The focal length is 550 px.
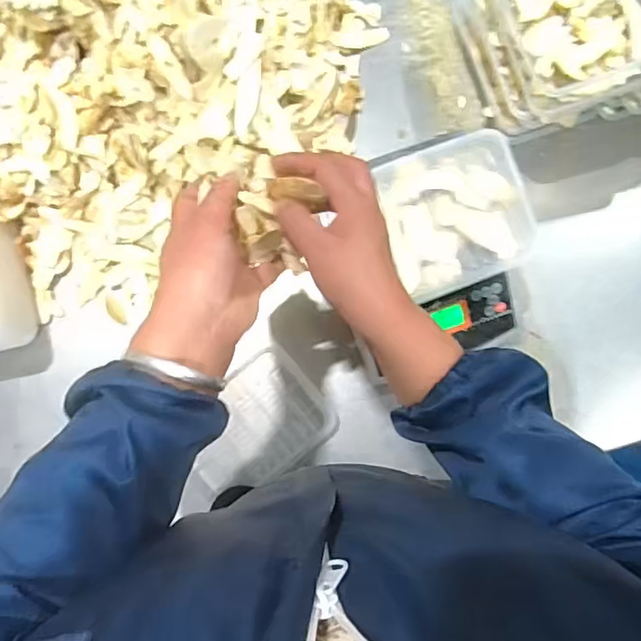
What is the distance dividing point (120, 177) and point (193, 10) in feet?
0.612

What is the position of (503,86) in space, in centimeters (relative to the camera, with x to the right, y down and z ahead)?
(20.3, -25.3, 62.1)

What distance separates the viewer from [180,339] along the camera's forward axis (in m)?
0.360

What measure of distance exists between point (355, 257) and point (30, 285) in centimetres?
45.7

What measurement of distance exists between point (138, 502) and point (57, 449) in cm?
5.9

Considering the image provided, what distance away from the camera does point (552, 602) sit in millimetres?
203

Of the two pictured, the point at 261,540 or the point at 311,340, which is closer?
the point at 261,540

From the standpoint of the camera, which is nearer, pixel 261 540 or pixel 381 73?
pixel 261 540

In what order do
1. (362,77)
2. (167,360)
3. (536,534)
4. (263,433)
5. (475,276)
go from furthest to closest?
(362,77) > (263,433) > (475,276) > (167,360) > (536,534)

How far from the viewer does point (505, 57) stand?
0.623 m

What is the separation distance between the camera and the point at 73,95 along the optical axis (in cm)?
59.7

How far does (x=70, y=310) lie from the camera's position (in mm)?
681

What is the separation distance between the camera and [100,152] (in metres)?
0.622

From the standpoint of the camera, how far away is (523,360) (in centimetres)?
36.2

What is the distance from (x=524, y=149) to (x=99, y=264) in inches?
21.16

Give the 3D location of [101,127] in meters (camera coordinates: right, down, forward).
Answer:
(-0.226, -0.198, 0.614)

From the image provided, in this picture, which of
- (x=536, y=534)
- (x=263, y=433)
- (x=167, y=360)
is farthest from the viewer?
(x=263, y=433)

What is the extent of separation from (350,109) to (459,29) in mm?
170

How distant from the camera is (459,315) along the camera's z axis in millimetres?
610

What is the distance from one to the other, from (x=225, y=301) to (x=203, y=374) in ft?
0.166

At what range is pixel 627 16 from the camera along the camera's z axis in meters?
0.566

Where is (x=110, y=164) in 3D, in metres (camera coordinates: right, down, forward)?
(-0.227, -0.166, 0.635)

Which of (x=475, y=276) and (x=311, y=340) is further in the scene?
(x=311, y=340)
